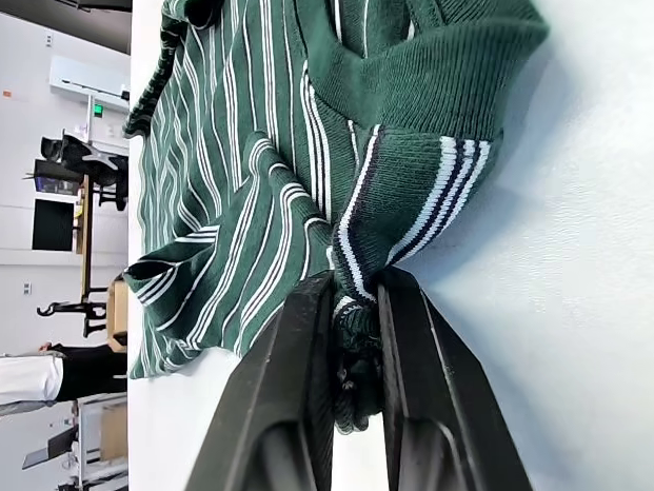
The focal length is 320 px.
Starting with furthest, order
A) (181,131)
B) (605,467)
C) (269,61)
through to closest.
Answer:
1. (181,131)
2. (269,61)
3. (605,467)

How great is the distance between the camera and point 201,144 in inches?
9.63

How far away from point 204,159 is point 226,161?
0.116 ft

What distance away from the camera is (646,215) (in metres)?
0.062

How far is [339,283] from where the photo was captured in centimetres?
8.2

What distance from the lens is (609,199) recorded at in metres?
0.067

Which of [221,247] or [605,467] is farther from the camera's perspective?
[221,247]

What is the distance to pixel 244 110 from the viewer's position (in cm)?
19.5

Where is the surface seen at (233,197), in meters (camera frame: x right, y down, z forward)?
(-0.058, -0.030, 0.202)

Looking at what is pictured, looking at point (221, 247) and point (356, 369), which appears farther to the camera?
point (221, 247)

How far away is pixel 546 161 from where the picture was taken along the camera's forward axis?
0.248 feet

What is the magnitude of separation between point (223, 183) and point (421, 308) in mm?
184

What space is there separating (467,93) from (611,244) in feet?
0.146

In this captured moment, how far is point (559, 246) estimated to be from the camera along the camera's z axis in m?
0.073

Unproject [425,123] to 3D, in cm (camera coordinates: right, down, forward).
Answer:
(2.3, -2.8, 7.6)

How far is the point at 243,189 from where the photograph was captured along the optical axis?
0.186 meters

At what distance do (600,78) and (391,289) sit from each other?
65 mm

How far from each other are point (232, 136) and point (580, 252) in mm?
196

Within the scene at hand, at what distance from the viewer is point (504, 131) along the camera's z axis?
0.270 ft

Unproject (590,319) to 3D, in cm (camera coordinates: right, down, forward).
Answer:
(5.8, 1.6, 6.7)

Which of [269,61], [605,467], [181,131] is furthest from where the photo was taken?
[181,131]

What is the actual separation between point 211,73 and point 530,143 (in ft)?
0.788

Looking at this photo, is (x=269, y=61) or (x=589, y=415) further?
(x=269, y=61)
